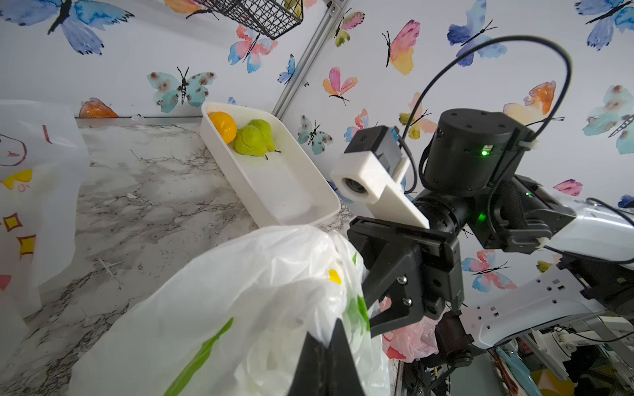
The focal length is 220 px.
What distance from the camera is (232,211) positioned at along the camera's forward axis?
17.89 inches

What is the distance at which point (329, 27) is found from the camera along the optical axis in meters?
0.682

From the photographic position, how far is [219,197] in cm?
45.3

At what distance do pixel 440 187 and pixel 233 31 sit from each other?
1.791 ft

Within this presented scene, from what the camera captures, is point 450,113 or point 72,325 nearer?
point 450,113

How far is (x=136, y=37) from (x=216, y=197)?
0.926 feet

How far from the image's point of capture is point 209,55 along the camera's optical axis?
1.625ft

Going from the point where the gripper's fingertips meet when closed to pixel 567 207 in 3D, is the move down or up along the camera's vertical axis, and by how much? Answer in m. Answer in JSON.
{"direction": "up", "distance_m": 0.045}

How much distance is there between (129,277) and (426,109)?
748mm

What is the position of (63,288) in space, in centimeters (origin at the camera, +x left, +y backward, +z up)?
(28.6, -24.7, -9.0)

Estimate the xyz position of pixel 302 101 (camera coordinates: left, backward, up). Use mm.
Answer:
(63, -809, 343)

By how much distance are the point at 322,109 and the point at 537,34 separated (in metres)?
0.564

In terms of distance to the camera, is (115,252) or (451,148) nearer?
(451,148)

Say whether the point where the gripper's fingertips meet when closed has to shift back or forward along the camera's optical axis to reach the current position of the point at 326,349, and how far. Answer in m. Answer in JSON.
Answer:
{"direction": "back", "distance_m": 0.022}

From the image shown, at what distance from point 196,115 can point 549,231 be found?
695 millimetres

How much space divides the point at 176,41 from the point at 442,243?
1.804ft

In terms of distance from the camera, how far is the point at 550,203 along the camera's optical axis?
219 mm

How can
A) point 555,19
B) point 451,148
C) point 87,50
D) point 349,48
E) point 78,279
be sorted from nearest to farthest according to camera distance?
point 451,148 → point 78,279 → point 87,50 → point 555,19 → point 349,48

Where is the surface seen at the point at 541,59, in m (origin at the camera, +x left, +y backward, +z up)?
(-0.516, -0.519, 0.312)

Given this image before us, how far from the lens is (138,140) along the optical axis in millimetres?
415

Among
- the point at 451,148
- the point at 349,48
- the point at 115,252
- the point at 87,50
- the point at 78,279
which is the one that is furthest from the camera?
the point at 349,48

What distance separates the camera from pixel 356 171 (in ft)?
0.410

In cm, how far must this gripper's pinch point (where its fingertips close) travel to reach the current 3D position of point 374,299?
5.7

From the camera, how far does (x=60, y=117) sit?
0.307m

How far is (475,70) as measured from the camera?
576mm

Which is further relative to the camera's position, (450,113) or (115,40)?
(115,40)

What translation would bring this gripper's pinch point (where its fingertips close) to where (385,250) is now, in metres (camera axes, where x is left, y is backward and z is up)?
(-0.046, -0.063, 0.018)
